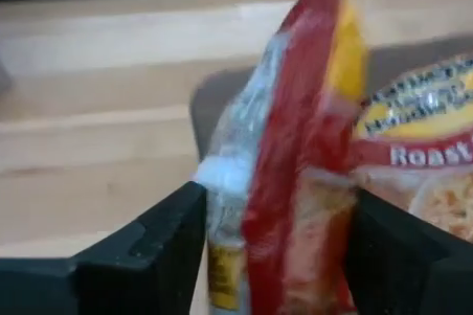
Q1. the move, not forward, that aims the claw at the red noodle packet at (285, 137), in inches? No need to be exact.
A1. Move 0 in to the right and 1 in up to align with the red noodle packet at (285, 137).

